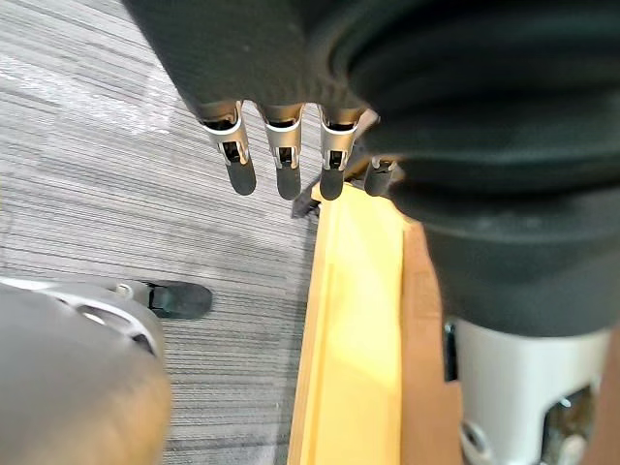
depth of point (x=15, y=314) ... 12 cm
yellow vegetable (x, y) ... No yellow vegetable in this image
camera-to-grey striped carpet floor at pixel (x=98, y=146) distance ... 50 cm
